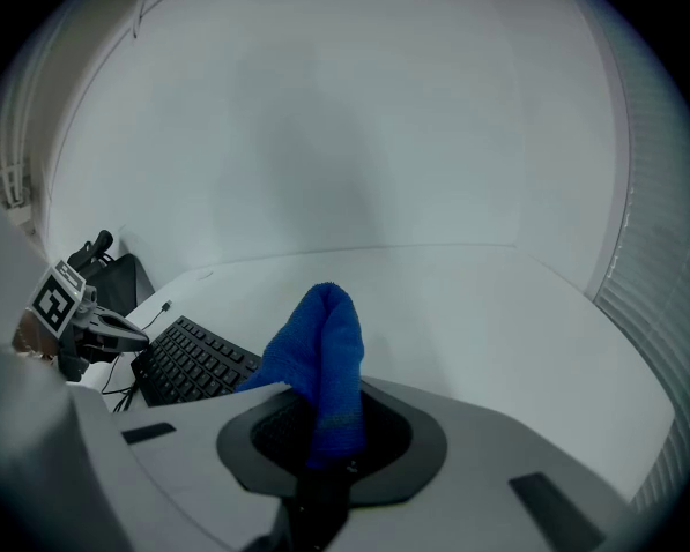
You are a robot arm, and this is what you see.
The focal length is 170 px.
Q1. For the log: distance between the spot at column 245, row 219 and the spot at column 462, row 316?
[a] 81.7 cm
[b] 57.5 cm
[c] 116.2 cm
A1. [b]

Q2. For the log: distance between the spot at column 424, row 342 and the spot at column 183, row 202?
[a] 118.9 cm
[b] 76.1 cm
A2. [b]

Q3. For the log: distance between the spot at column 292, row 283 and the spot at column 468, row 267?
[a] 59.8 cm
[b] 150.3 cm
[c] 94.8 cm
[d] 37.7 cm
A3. [d]

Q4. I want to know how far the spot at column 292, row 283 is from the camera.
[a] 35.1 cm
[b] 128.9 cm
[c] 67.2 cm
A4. [a]

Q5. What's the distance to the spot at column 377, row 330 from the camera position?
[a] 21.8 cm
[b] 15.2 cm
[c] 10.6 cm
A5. [a]

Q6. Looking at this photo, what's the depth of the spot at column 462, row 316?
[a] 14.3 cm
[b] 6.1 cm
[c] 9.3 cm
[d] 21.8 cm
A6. [d]

